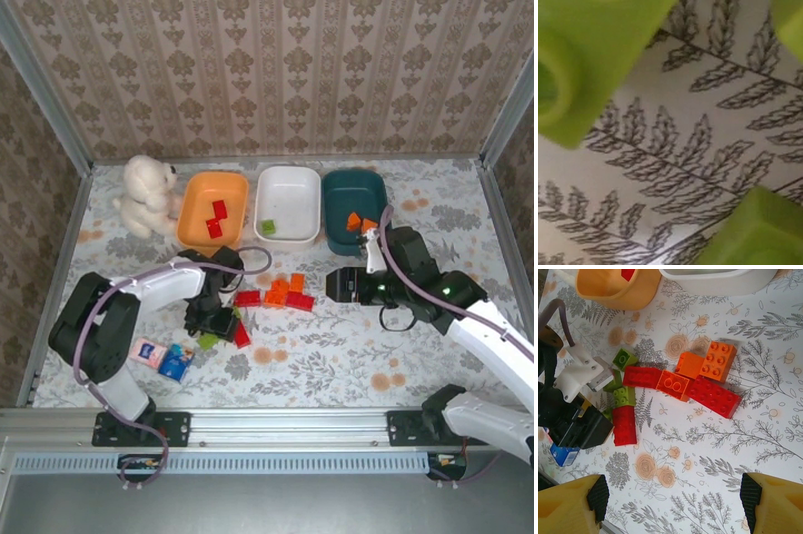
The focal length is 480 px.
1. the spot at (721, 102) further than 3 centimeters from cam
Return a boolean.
True
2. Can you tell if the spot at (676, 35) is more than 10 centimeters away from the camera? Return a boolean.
False
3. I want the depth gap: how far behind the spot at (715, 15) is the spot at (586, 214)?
2.2 centimeters
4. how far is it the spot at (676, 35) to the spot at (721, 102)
1.2 centimeters
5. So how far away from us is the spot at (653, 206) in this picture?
8.6 centimeters
